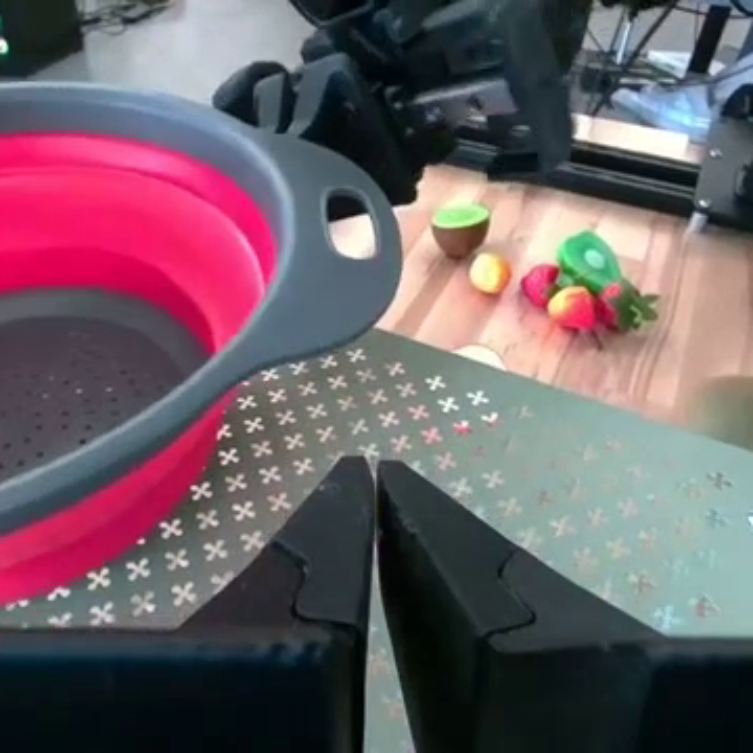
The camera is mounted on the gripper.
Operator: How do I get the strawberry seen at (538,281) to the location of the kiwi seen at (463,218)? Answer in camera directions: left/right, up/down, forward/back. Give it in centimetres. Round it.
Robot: 5 cm to the left / 6 cm up / 4 cm forward
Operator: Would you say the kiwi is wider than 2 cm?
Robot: Yes
